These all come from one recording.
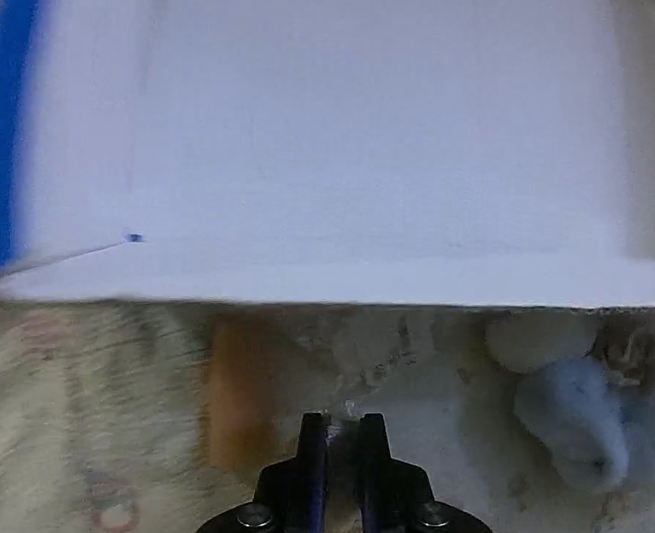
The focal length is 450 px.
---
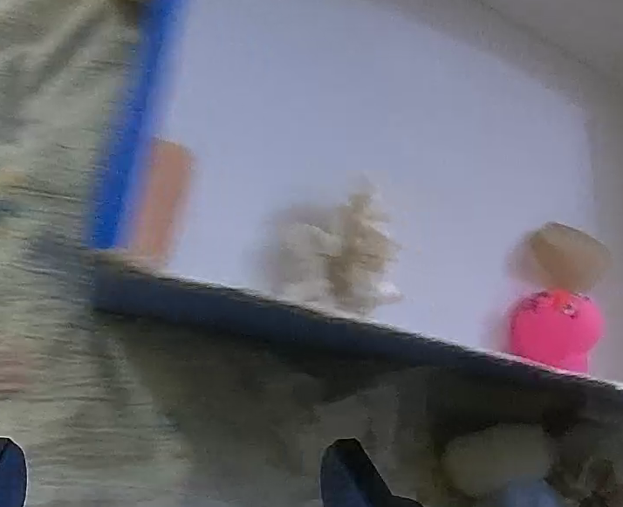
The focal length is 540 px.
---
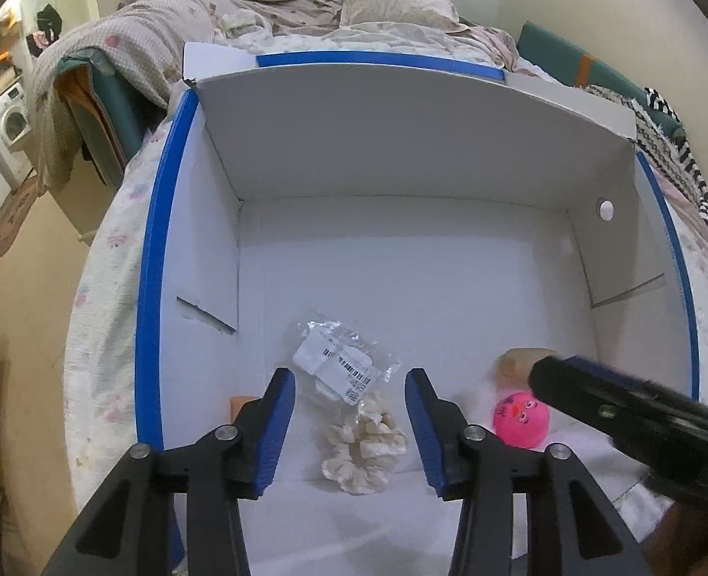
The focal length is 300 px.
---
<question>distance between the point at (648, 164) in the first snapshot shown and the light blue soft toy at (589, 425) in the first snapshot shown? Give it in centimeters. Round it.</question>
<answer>A string stretched from the point at (648, 164) in the first snapshot shown to the light blue soft toy at (589, 425) in the first snapshot shown would measure 18 cm.</answer>
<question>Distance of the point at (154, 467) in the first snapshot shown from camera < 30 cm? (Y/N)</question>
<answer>Y</answer>
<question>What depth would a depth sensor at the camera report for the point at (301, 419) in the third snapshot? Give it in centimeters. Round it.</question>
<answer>The depth at the point at (301, 419) in the third snapshot is 19 cm.</answer>
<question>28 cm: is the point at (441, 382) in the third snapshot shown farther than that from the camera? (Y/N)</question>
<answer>N</answer>
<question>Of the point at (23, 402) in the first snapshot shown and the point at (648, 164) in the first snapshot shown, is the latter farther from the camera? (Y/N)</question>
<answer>Y</answer>
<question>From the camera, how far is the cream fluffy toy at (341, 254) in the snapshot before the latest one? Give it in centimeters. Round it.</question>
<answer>The distance between the lens and the cream fluffy toy at (341, 254) in the snapshot before the latest one is 20 cm.</answer>
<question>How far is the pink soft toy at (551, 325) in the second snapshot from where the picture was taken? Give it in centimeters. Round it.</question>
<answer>The distance between the lens and the pink soft toy at (551, 325) in the second snapshot is 23 cm.</answer>
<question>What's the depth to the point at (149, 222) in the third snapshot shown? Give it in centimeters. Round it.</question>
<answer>The point at (149, 222) in the third snapshot shown sits 9 cm from the camera.</answer>
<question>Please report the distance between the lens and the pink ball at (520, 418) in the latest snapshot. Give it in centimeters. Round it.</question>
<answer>The pink ball at (520, 418) in the latest snapshot has a depth from the camera of 17 cm.</answer>
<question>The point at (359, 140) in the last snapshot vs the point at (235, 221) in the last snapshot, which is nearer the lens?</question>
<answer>Of the point at (359, 140) in the last snapshot and the point at (235, 221) in the last snapshot, the camera is closer to the point at (359, 140) in the last snapshot.</answer>
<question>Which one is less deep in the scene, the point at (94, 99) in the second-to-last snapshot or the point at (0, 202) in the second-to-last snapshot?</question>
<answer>Out of the point at (94, 99) in the second-to-last snapshot and the point at (0, 202) in the second-to-last snapshot, closest to the camera is the point at (0, 202) in the second-to-last snapshot.</answer>
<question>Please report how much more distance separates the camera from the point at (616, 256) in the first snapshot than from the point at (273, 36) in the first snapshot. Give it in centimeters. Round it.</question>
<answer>The point at (616, 256) in the first snapshot is farther from the camera than the point at (273, 36) in the first snapshot by 5 cm.</answer>
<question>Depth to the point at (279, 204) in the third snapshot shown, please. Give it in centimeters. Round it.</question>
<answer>From where the picture was taken, the point at (279, 204) in the third snapshot shown is about 23 cm away.</answer>
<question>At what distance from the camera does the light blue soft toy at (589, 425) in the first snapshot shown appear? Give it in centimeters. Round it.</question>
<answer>The estimated depth of the light blue soft toy at (589, 425) in the first snapshot shown from the camera is 13 cm.</answer>
